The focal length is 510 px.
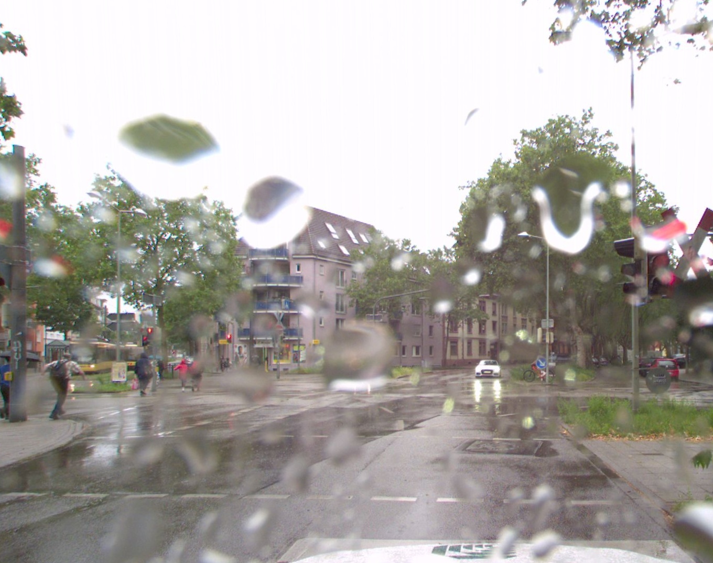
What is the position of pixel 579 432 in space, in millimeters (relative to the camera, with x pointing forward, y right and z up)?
(8415, 4043, -2690)

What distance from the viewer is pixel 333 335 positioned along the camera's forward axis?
5737 centimetres

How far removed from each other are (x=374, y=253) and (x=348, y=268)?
492 centimetres

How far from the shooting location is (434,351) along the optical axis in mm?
70140

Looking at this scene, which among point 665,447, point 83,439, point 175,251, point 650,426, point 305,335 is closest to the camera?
point 665,447

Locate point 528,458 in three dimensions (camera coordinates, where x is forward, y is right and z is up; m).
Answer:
(24.92, 9.11, -9.22)

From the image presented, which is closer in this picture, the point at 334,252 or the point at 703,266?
the point at 703,266

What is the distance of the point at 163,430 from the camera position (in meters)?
11.2

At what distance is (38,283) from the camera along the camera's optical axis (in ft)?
31.7

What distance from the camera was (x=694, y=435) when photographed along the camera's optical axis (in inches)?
305

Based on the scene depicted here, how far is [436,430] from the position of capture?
372 inches

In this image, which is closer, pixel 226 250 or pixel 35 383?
pixel 35 383

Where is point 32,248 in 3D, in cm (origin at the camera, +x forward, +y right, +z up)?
(953, -497, 42)

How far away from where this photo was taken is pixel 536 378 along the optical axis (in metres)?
25.7

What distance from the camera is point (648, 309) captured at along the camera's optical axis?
6497mm

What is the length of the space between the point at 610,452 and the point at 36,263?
9.53 metres

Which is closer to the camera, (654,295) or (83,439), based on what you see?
(654,295)

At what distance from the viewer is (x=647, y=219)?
6519 millimetres

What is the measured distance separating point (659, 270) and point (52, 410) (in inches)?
584

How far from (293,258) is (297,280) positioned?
2.43 metres

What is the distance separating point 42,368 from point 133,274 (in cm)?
2412

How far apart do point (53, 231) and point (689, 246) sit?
983 centimetres

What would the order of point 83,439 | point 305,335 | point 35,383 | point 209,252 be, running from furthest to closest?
1. point 305,335
2. point 209,252
3. point 35,383
4. point 83,439
